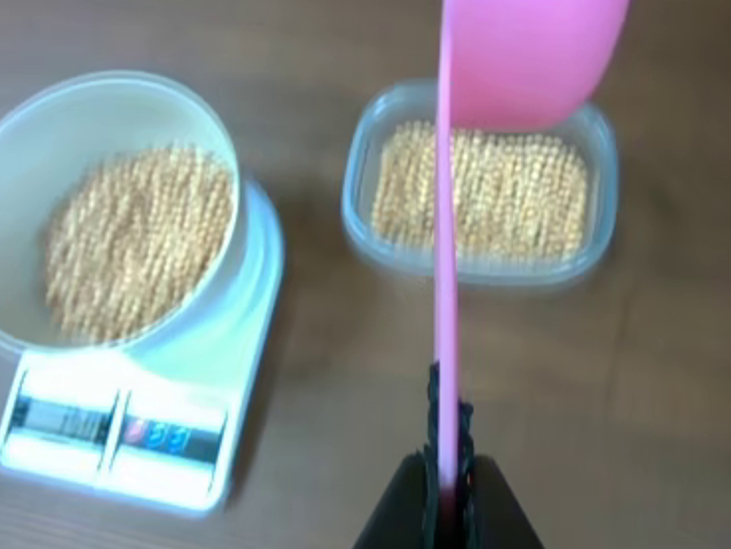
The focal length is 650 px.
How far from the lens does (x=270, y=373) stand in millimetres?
436

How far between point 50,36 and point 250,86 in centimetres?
18.1

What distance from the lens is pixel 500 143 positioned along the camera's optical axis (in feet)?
1.374

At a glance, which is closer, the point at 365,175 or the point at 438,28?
the point at 365,175

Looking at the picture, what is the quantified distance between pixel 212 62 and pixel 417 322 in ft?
0.872

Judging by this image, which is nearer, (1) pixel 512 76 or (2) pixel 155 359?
(1) pixel 512 76

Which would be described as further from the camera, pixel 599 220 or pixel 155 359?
pixel 155 359

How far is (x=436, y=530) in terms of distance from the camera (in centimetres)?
7.3

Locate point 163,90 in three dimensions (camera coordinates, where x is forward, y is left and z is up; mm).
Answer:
(388, 116, 108)

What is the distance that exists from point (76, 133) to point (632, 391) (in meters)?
0.388

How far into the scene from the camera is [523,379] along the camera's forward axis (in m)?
0.403

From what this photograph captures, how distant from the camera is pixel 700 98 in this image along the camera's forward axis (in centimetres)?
43.5

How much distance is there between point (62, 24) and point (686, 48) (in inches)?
19.65

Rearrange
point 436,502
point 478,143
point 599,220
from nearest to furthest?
1. point 436,502
2. point 599,220
3. point 478,143

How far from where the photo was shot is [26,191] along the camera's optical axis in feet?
1.417

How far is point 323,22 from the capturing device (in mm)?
510

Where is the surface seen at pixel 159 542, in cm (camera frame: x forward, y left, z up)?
(41.8, 12.4, -16.4)

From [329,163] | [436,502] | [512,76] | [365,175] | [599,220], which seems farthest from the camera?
[329,163]

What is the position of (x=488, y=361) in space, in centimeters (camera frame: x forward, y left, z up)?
(41.1, -8.0, -5.6)

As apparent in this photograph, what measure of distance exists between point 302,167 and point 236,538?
0.250m

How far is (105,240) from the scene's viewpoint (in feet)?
1.369

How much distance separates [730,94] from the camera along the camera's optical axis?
43.1cm

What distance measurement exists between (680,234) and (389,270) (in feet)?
0.654
